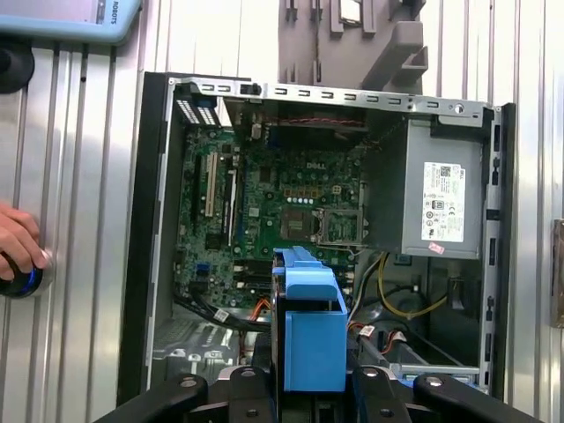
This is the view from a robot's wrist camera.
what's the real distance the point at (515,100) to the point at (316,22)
They're about 32.1 centimeters apart.

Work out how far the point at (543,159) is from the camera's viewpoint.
52.0 centimeters from the camera.

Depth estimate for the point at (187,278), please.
The camera is 47.0 centimeters from the point at (187,278).

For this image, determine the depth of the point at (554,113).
About 52.4 centimeters.

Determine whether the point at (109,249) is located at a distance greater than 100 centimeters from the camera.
no

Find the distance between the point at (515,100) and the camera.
It's 52.2 centimeters away.

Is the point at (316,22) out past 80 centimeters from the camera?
no

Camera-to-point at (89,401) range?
It's roughly 48.1 centimeters from the lens.

